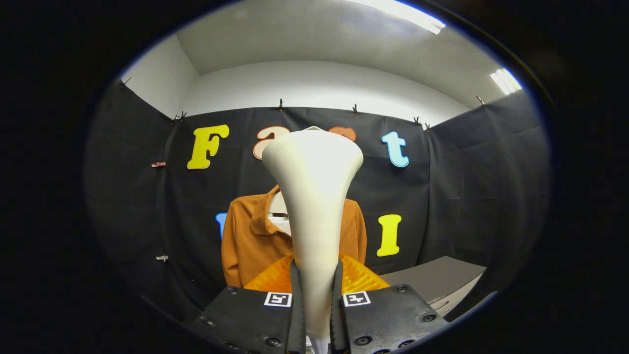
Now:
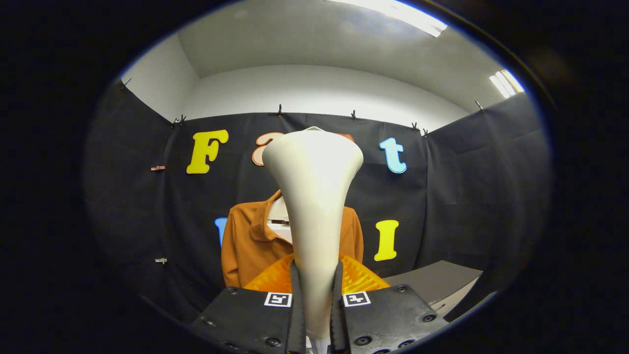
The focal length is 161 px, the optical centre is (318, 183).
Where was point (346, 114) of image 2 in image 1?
[347, 108]
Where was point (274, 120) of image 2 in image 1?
[275, 114]
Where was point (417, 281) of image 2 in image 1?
[419, 279]
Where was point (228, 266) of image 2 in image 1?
[229, 262]
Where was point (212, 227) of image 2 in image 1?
[213, 223]
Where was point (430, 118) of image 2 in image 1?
[432, 112]
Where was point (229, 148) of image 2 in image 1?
[230, 143]
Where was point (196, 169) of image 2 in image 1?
[197, 165]
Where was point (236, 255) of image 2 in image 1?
[237, 251]
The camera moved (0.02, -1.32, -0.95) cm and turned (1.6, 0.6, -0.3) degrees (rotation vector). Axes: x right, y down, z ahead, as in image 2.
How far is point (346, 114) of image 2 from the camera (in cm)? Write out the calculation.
In image 1: (347, 108)
Lens distortion: too large to triangulate
Depth by eye: about 104.6 cm
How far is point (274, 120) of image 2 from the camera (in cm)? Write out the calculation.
In image 1: (275, 114)
Lens distortion: too large to triangulate
Depth by eye: about 93.1 cm
